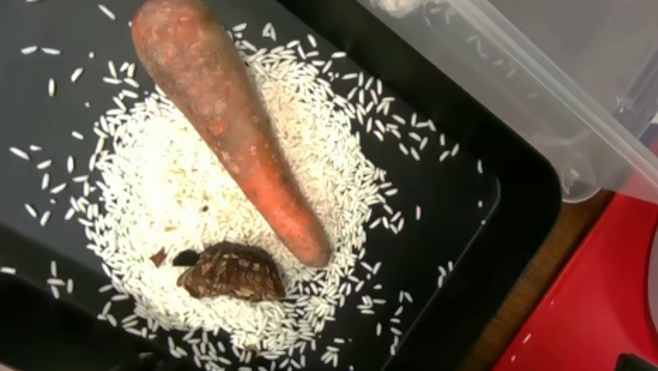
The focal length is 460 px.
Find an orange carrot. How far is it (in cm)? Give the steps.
Pixel: (188, 54)
Edge pixels: (150, 1), (326, 237)
Span in pixels = √((326 − 150)² + (237 − 1)²) = 294 px
Real span ≈ 11.5 cm
Distance from the camera = focal length × real span ÷ span in pixels = 460 × 11.5 ÷ 294 = 18.0 cm
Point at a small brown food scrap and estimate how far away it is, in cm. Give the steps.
Pixel: (236, 271)
Edge pixels: (191, 269), (278, 273)
Span in pixels = √((278 − 191)² + (273 − 269)²) = 87 px
Real span ≈ 3.7 cm
Distance from the camera = focal length × real span ÷ span in pixels = 460 × 3.7 ÷ 87 = 19.6 cm
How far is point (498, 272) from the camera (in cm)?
22.0
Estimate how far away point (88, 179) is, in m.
0.195
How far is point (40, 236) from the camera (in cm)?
19.5
